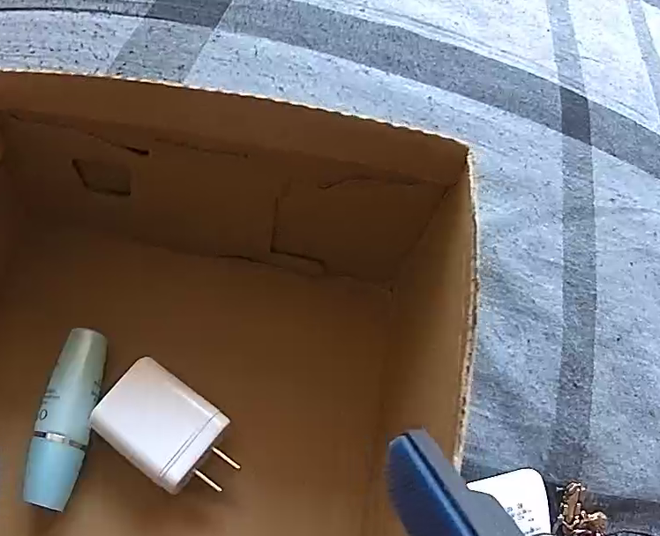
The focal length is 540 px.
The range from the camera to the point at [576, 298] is 0.31 m.
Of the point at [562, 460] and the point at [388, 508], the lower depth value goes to the point at [388, 508].
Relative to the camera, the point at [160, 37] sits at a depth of 0.35 m.
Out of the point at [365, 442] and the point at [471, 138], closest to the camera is the point at [365, 442].
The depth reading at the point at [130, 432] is 0.21 m.
